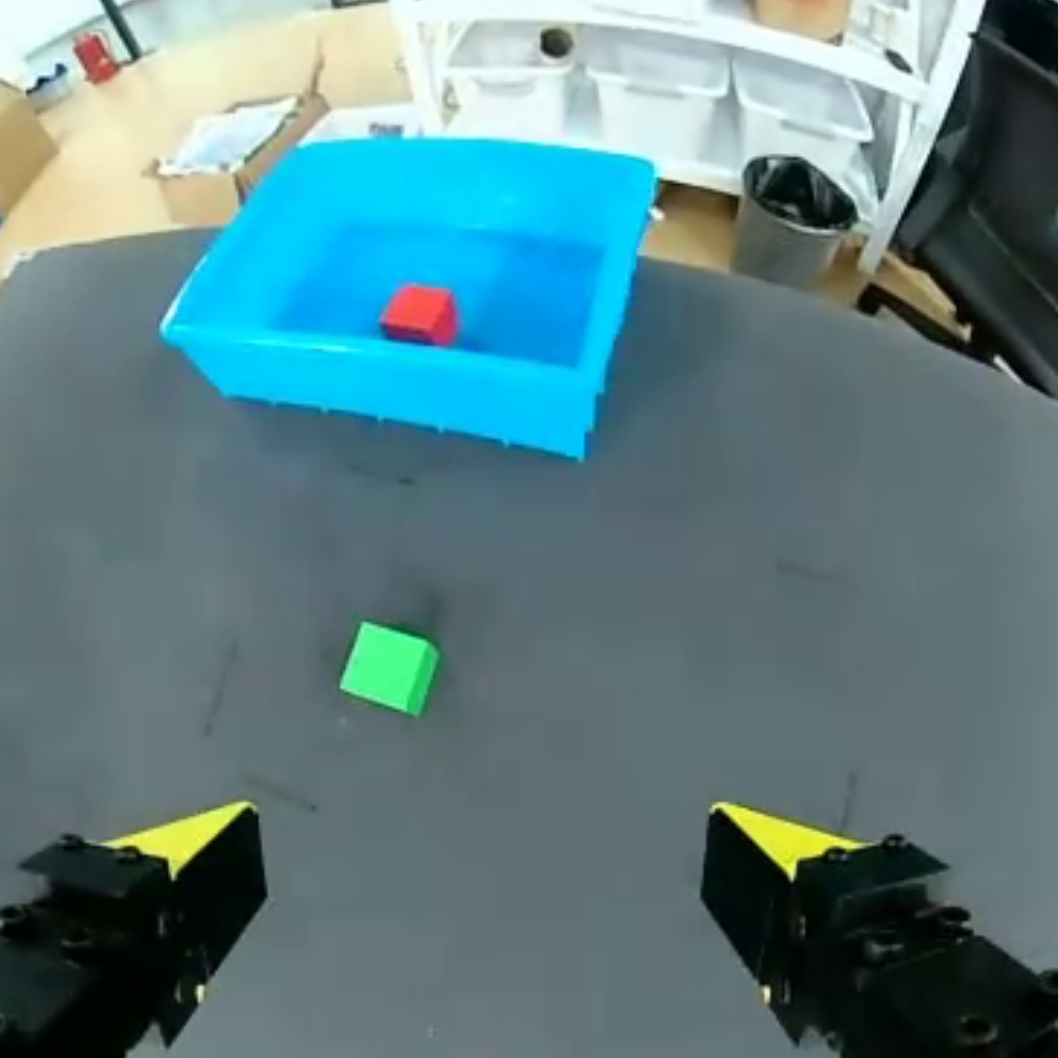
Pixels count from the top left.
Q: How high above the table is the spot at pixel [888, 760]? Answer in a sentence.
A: It's 0.0 cm up.
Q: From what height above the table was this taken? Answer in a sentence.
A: The camera is at 26.3 cm.
